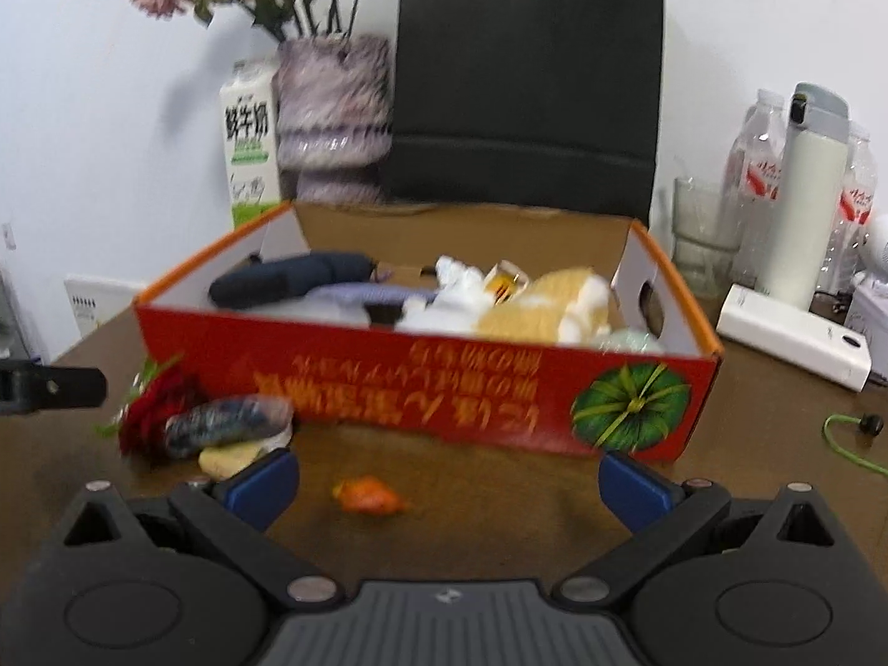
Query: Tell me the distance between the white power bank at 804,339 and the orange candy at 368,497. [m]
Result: 0.348 m
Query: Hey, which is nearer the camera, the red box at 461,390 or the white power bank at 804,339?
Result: the red box
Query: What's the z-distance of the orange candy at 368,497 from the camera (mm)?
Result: 199 mm
